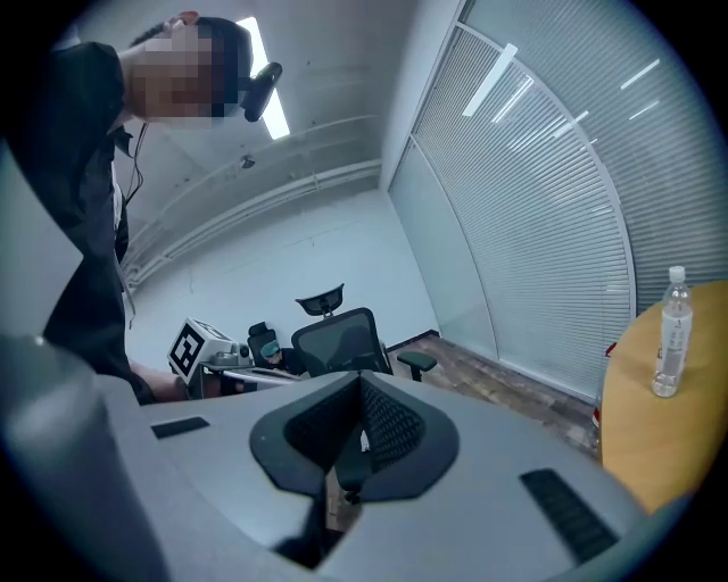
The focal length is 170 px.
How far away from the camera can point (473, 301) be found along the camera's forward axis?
58.80 inches

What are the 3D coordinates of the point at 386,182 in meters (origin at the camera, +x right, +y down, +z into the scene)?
(0.373, -1.690, 2.401)

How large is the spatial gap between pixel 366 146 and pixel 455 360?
3.37 metres

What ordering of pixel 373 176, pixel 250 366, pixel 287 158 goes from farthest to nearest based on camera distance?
pixel 373 176, pixel 287 158, pixel 250 366

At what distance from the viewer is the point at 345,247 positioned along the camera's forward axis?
262.7cm

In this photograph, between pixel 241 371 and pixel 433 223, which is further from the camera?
pixel 433 223

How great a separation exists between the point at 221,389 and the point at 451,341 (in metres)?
2.51

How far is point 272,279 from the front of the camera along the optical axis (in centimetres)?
259.3

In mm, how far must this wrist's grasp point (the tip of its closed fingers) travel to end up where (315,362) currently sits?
965

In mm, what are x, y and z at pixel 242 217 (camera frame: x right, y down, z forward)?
(-1895, -1166, 2290)

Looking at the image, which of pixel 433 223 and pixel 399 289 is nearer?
pixel 433 223

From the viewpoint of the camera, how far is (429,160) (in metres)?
1.34

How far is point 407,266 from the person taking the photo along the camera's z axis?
8.513ft

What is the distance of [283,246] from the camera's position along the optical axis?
2.62 meters

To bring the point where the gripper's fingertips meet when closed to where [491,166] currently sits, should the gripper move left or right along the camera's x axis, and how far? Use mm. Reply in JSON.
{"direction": "right", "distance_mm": 838}

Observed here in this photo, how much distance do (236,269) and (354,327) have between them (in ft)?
8.80

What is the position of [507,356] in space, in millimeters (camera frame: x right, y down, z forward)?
(1281, 577, 1190)

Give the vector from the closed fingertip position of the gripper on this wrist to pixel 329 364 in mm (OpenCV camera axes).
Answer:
(-188, 383, 858)

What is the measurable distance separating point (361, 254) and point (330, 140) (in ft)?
6.00

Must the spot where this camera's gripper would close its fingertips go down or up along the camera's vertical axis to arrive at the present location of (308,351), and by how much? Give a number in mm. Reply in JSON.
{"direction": "down", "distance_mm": 313}

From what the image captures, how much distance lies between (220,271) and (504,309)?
398.9 cm

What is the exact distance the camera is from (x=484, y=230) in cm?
110.5

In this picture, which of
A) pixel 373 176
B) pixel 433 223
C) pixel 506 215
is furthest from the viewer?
pixel 373 176

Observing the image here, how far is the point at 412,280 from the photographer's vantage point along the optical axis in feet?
8.48

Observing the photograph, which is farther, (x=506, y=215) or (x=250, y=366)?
(x=506, y=215)

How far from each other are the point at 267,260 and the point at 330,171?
5.623 feet

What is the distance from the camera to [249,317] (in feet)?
8.37
